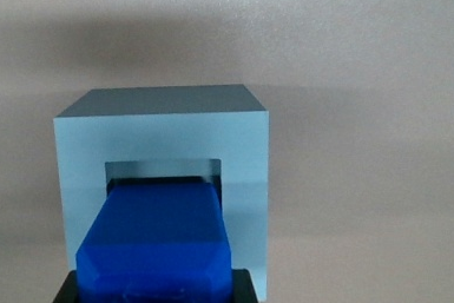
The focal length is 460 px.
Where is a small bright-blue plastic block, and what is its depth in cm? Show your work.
Location: (153, 256)
Edges: (80, 291), (231, 284)
Apparent size = √((231 - 80)² + (291 - 284)²) = 151 px
Actual size ≈ 4.4 cm
Distance = focal length · actual size / apparent size = 460 · 4.4 / 151 = 13.4 cm
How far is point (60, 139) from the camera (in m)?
0.19
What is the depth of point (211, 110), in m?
0.20
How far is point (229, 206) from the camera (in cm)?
19.9
